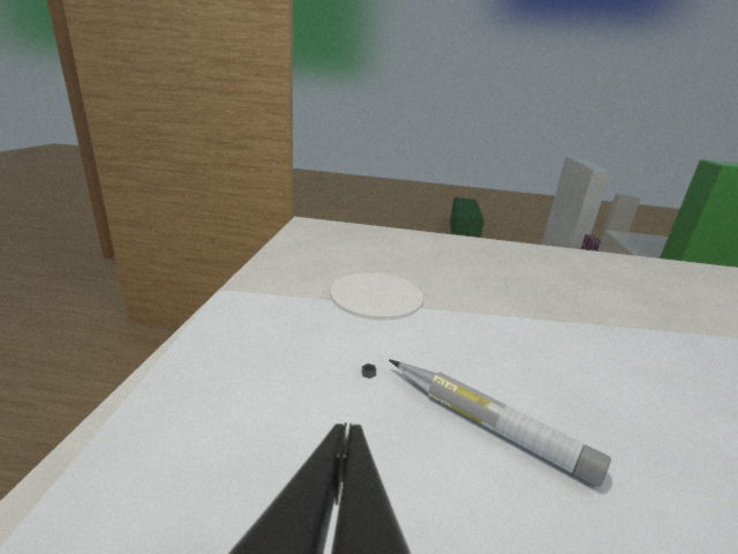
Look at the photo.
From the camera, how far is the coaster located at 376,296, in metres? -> Roughly 0.382 m.
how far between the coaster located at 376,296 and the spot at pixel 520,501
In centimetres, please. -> They're about 21.1 cm apart.
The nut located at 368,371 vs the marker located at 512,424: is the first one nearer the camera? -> No.
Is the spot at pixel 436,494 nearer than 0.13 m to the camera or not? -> No.
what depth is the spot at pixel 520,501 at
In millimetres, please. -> Looks like 205 mm.
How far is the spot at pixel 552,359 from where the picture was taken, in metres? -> I'd say 0.318 m.
